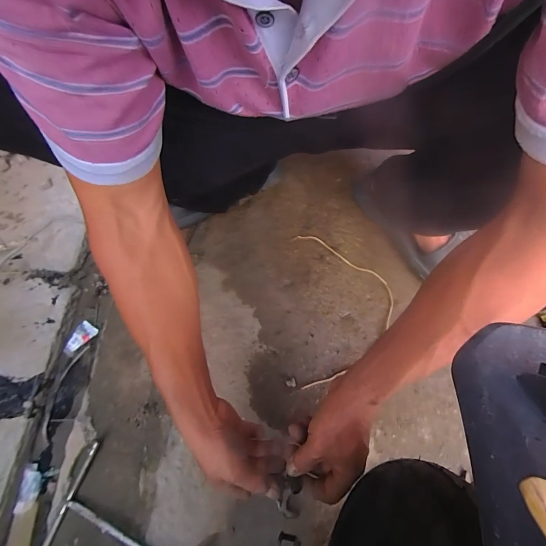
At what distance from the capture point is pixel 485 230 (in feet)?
0.906

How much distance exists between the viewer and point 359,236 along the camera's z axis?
22.98 inches

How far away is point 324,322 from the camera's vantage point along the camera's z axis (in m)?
0.529

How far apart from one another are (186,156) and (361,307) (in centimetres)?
37.5

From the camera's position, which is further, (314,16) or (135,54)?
(135,54)

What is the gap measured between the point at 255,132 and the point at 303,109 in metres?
0.226

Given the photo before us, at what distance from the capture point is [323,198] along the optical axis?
630 mm

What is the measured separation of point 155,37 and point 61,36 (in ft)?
0.180

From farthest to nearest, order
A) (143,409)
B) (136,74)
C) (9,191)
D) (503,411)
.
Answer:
(9,191)
(143,409)
(136,74)
(503,411)

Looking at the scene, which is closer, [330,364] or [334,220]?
[330,364]

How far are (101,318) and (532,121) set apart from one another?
65.3cm

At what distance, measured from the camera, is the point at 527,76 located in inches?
7.64

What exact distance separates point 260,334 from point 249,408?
121mm

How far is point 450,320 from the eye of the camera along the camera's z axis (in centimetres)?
28.1

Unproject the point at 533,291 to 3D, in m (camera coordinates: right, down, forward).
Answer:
(0.218, 0.016, 0.251)

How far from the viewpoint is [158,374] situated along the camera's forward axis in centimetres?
32.4

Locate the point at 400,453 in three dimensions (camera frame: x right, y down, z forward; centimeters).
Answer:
(19.6, 27.9, 46.3)

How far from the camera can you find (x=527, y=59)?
0.636 ft

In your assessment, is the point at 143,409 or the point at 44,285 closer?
the point at 143,409

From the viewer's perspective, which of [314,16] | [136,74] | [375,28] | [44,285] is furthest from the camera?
[44,285]

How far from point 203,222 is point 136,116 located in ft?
1.187

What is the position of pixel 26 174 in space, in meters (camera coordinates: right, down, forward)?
(-0.538, -0.216, 0.657)

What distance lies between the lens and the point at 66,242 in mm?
601
